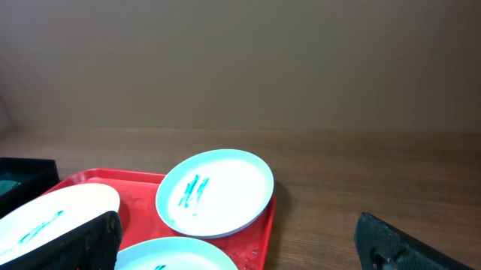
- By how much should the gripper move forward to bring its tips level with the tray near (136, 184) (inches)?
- Around 12.0 in forward.
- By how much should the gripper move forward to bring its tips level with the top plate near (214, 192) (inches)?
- Around 9.7 in forward.
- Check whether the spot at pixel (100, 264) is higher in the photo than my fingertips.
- No.
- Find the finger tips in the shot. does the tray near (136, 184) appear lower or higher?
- The tray near (136, 184) is higher in the shot.
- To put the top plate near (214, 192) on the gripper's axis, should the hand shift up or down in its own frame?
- Move the gripper down.
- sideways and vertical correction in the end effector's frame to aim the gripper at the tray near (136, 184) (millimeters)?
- Move the gripper 194 mm left and 205 mm down.
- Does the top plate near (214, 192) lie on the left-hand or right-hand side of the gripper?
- I'm going with left.
